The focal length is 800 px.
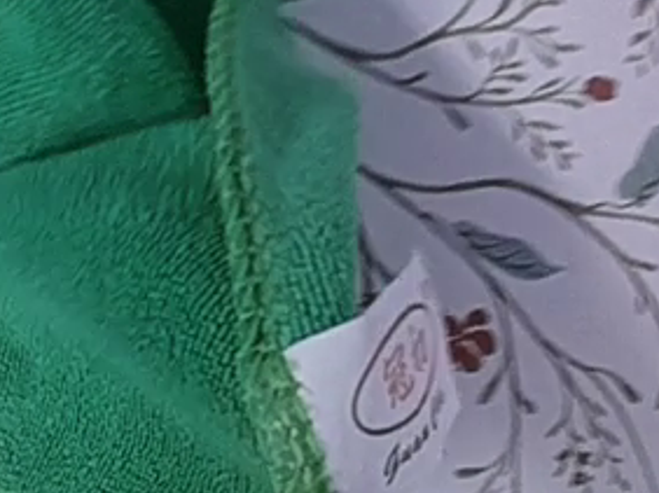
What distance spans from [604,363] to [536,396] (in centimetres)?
2.0

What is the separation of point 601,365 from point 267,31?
11.7 centimetres

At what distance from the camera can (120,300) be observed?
0.415 ft

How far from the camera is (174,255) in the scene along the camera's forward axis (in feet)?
0.42

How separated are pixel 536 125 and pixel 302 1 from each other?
6.1 centimetres

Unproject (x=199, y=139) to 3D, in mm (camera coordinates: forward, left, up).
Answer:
(132, 22, 18)

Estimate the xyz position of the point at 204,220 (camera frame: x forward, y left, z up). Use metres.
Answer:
(0.130, 0.020, 0.004)

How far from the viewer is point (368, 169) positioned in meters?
0.17

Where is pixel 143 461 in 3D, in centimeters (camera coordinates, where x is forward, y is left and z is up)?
(13.2, 3.1, -3.8)

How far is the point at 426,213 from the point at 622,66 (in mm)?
63

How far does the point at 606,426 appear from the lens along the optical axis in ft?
0.63

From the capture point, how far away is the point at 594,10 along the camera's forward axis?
18.0cm

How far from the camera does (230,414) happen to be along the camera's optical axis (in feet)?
0.42

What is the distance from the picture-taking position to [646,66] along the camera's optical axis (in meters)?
0.18

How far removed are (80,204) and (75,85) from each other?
20 mm

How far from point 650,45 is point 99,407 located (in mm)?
153

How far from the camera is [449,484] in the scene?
184mm

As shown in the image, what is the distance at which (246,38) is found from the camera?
13.0 cm
